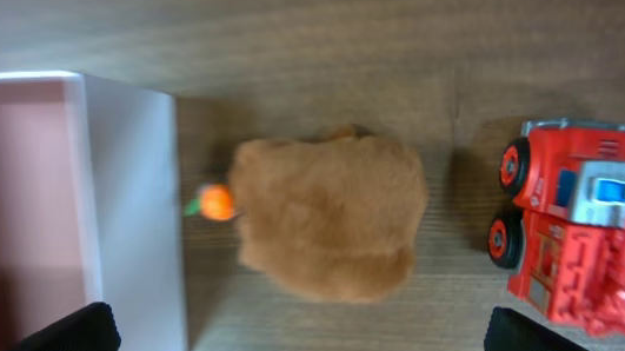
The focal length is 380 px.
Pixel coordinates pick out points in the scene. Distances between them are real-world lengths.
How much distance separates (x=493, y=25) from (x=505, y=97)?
43mm

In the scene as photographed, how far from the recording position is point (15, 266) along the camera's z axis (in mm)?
279

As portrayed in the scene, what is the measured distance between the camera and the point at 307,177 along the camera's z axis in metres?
0.191

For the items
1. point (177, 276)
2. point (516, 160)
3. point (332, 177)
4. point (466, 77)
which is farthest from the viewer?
point (177, 276)

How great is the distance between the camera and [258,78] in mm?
247

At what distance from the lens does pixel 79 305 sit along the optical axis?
277 mm

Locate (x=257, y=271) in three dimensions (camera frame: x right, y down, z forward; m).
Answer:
(-0.038, 0.066, 0.259)

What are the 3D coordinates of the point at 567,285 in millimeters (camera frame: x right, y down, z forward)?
(115, 50, 173)

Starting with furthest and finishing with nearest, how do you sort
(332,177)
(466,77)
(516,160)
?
(466,77) → (516,160) → (332,177)

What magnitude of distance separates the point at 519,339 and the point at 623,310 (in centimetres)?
12.7

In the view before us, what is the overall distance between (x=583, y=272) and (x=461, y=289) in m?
0.084

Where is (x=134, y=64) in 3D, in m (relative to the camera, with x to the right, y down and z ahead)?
(-0.121, -0.075, 0.256)

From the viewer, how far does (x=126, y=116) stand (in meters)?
0.200

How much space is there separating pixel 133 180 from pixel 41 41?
14.5cm

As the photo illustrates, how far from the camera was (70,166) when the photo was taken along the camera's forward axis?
0.266 m

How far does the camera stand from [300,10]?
24.0cm

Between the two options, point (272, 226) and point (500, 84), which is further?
point (500, 84)

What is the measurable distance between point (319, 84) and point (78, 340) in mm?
197

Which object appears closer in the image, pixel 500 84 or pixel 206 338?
pixel 500 84

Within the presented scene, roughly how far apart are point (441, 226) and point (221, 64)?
0.576ft

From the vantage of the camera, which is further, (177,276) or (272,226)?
(177,276)

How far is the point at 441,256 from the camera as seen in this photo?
244 millimetres

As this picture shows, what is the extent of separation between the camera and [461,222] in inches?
9.48
